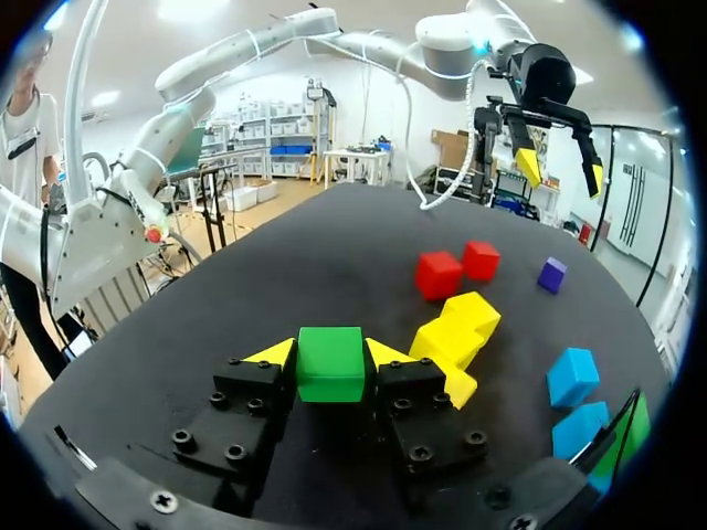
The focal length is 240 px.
How much distance separates the camera from the point at (257, 313)?
[A] 0.8 ft
[B] 0.5 ft
=> B
what is distance of the point at (158, 263) to the camera
[A] 1.1 ft
[B] 0.5 ft
[C] 5.0 ft
[D] 2.4 ft
=> C
I want to know how far the point at (265, 284) is from the camera.
[A] 1.2 ft
[B] 0.6 ft
=> B
I want to know how far the point at (513, 163) is from the camera.
[A] 10.1 ft
[B] 20.2 ft
[C] 5.0 ft
=> A
